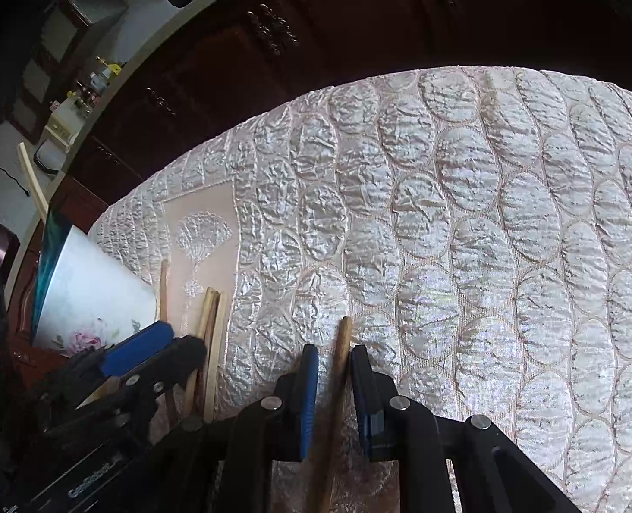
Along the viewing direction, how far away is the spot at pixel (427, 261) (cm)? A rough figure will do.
Depth: 12 centimetres.
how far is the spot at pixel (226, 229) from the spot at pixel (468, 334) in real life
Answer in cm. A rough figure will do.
roughly 17 centimetres
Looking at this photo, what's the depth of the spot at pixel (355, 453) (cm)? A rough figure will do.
Around 9 centimetres.
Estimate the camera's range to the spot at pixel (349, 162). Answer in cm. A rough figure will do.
That's 14 centimetres.
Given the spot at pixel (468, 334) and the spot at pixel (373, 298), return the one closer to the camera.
The spot at pixel (468, 334) is closest.
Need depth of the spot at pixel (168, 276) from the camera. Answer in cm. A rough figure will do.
About 22 centimetres.
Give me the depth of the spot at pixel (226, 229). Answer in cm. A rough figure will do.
19 centimetres or so.
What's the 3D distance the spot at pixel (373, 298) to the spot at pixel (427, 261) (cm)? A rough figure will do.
It's about 3 centimetres.
